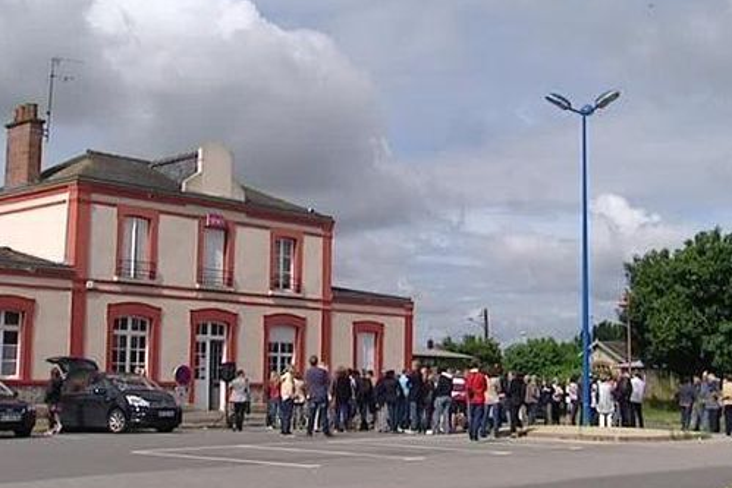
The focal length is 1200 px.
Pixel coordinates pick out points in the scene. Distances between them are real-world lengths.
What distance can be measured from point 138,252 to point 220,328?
4.21m

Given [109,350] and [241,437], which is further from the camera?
[109,350]

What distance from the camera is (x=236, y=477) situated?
16445 mm

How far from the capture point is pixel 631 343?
208 ft

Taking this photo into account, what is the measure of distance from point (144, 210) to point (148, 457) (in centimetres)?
1972

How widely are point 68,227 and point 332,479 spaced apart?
22859 millimetres

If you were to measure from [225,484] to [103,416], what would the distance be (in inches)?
553

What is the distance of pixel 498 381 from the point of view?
26435 mm

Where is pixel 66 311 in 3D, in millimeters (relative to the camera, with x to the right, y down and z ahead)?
(-8996, 2030, 36287)

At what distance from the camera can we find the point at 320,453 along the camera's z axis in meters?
21.0

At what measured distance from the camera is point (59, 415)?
96.7ft

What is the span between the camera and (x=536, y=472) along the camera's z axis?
1781 centimetres

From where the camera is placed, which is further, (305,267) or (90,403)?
(305,267)

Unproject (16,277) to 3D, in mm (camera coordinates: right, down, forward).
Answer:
(-10160, 983, 35156)

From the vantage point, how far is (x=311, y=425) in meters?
26.7

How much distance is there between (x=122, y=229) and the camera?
125 feet

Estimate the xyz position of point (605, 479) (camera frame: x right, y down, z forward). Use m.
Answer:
(3.35, 3.31, 16.80)

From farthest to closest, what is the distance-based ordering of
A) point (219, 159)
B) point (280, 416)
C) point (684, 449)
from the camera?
point (219, 159) > point (280, 416) > point (684, 449)

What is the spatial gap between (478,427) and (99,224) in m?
16.5

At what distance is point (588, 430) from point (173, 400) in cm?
993

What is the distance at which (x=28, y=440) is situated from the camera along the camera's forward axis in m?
25.1

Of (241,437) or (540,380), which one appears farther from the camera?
(540,380)

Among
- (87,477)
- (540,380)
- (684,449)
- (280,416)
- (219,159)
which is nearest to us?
(87,477)
